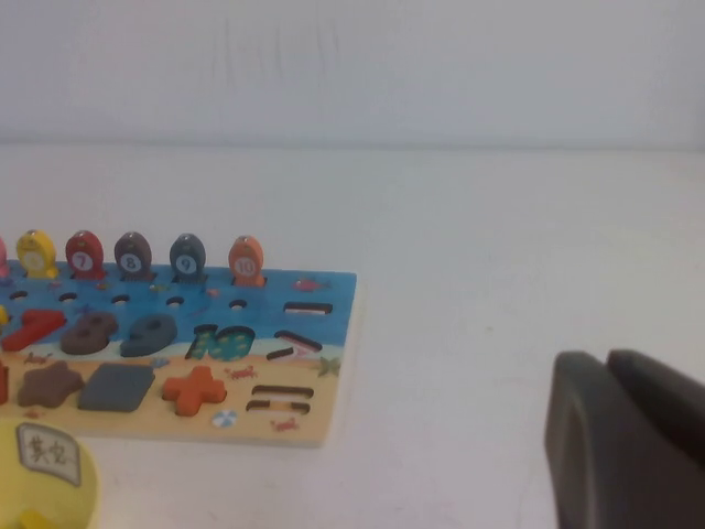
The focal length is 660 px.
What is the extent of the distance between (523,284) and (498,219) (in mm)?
109

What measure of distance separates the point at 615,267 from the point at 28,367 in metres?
0.407

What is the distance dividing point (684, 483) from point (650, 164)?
673 mm

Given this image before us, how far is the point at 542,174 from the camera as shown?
0.661 meters

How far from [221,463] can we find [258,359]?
3.21 inches

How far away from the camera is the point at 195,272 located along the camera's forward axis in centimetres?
47.8

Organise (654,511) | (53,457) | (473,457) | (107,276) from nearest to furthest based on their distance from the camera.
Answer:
1. (654,511)
2. (53,457)
3. (473,457)
4. (107,276)

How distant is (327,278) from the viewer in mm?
490

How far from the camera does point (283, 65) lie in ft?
2.299

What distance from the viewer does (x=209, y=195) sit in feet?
2.083

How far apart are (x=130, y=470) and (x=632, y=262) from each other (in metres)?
0.381

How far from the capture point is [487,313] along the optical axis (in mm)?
449

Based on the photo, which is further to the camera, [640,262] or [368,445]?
[640,262]

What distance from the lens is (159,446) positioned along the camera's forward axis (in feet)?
1.145

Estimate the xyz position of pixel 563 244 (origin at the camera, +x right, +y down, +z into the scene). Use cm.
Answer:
(17.5, -2.2, 53.2)

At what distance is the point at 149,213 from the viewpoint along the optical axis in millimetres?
605

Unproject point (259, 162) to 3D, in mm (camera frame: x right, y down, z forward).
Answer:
(-90, -117, 709)

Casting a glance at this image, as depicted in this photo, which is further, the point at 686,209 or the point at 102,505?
the point at 686,209

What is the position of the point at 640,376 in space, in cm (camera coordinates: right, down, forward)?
(4.5, 1.6, 10.2)

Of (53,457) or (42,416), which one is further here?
(42,416)

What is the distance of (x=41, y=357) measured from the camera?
0.413m

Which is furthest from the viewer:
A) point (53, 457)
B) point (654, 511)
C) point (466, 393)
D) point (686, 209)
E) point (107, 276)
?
point (686, 209)

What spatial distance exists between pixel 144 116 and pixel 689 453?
2.424ft
